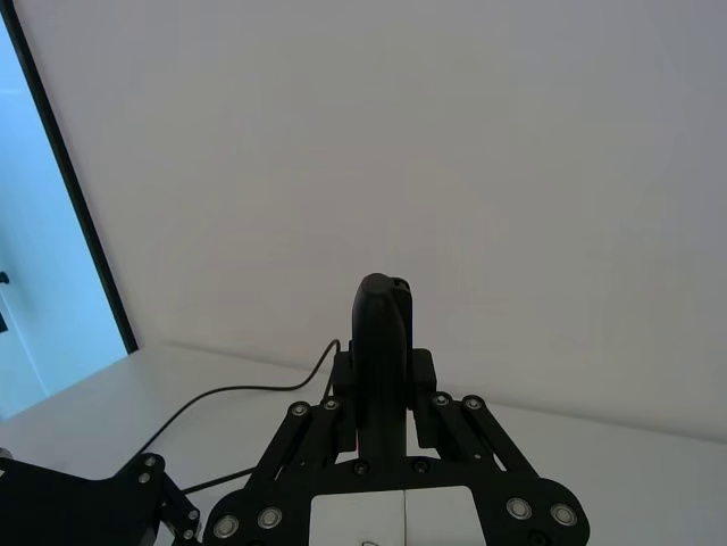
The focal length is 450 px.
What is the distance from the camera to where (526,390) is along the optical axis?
0.532 meters

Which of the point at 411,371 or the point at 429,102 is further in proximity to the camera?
the point at 429,102

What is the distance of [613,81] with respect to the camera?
1.260 feet

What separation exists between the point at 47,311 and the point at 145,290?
62.2 centimetres

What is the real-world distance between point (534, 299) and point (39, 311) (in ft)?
4.516

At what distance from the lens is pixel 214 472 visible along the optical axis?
489mm

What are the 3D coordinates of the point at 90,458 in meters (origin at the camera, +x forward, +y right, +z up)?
(0.556, -0.346, -0.234)

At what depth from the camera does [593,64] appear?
0.387 metres

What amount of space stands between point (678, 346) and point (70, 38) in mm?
927

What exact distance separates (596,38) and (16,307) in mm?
1624

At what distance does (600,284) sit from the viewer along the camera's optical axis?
448 millimetres

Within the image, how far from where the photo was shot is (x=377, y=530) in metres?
0.092

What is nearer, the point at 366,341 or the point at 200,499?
the point at 366,341

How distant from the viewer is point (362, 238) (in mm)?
566

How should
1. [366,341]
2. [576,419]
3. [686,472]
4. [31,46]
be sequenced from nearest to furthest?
1. [366,341]
2. [686,472]
3. [576,419]
4. [31,46]

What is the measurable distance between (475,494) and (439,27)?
1.465ft

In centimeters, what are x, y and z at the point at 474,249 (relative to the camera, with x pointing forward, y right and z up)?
(49.9, 12.1, 2.6)

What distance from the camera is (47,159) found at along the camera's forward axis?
95.8 centimetres

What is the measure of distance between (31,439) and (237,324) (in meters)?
0.320

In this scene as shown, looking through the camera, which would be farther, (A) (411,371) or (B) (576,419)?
(B) (576,419)

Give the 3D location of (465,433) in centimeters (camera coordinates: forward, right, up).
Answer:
(13.7, 3.1, -4.9)

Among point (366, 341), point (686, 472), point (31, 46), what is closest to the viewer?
point (366, 341)

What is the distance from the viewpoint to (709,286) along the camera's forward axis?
0.402 metres
